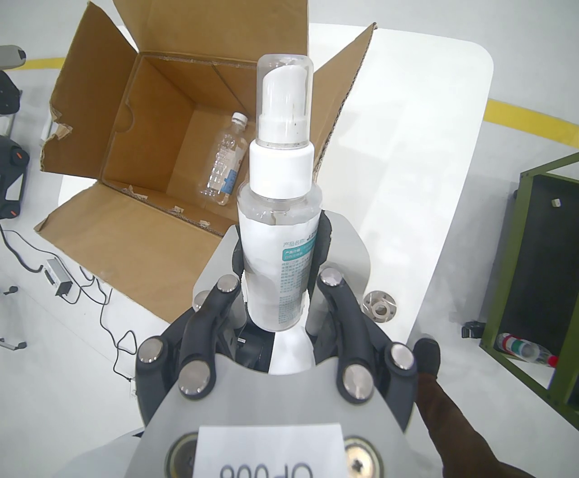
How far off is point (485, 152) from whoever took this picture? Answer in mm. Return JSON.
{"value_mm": 829}
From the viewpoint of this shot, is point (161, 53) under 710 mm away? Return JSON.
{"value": true}
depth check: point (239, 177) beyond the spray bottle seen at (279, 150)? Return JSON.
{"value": true}
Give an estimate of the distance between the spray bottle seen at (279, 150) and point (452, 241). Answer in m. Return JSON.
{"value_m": 1.058}
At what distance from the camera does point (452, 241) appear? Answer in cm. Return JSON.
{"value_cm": 86.9}
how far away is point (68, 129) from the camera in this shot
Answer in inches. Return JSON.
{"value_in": 10.7}
